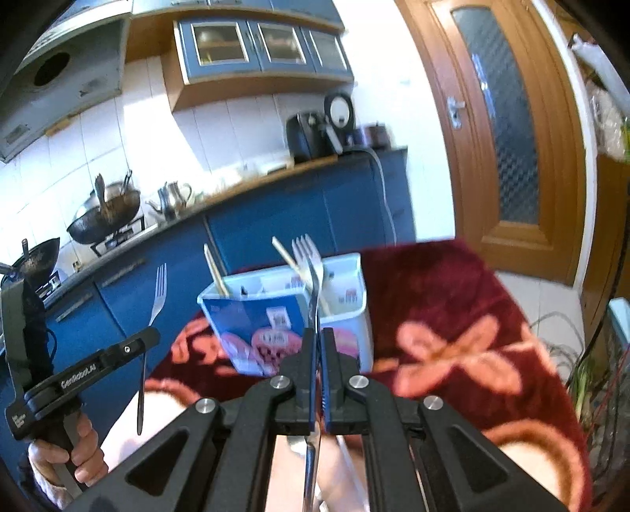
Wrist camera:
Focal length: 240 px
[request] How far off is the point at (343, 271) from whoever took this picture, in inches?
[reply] 11 inches
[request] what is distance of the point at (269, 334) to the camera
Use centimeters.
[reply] 24 centimeters
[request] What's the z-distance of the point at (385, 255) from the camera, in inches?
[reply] 19 inches
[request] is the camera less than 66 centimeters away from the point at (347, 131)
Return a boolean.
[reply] False
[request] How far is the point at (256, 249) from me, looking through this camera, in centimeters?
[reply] 77 centimeters
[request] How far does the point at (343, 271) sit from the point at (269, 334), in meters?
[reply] 0.10 meters
